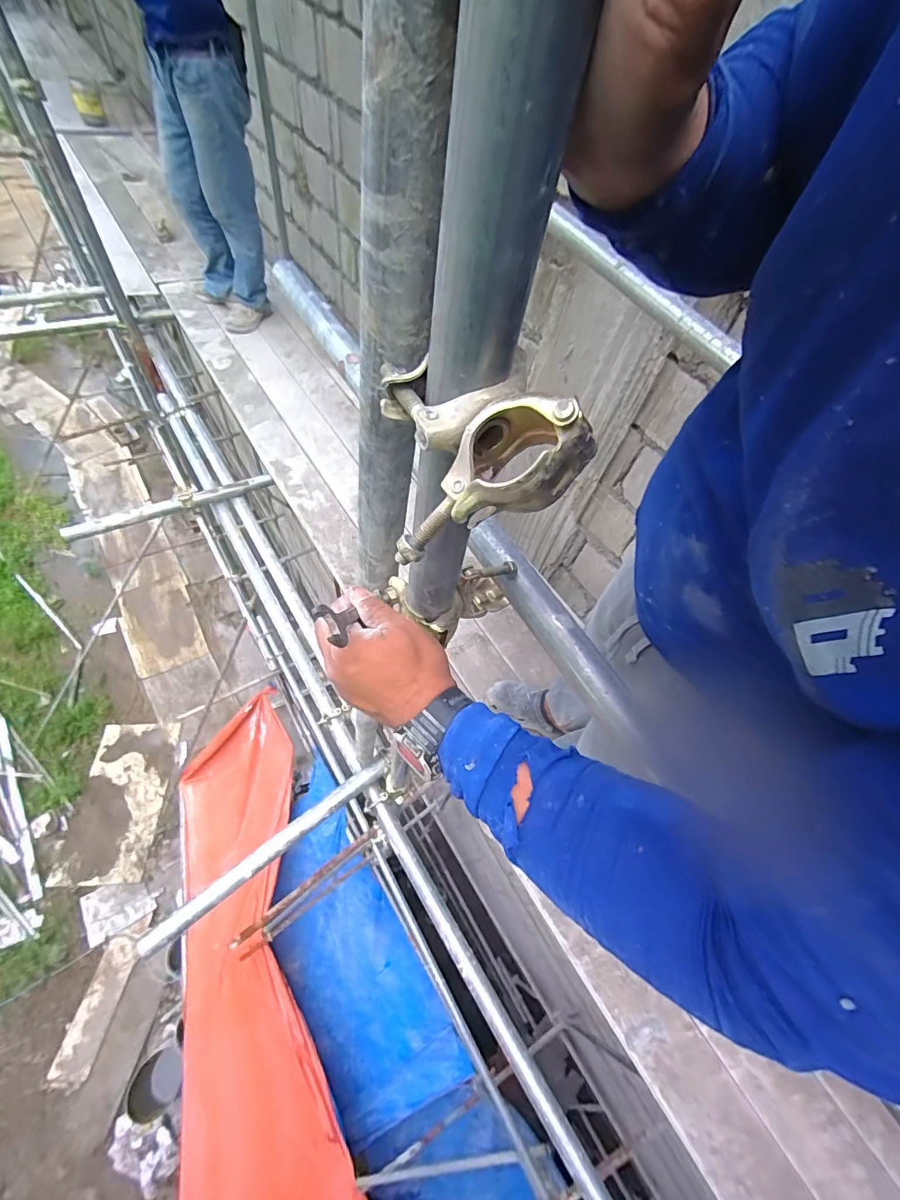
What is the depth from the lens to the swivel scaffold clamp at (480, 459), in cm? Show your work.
Edge pixels: (385, 416), (586, 418)
Physical size parallel to the image plane ≈ 11.7 cm
Apparent size = √((586 - 385)² + (418 - 416)²) = 201 px
Focal length ≈ 460 px
Distance = focal length · physical size / apparent size = 460 · 11.7 / 201 = 26.8 cm
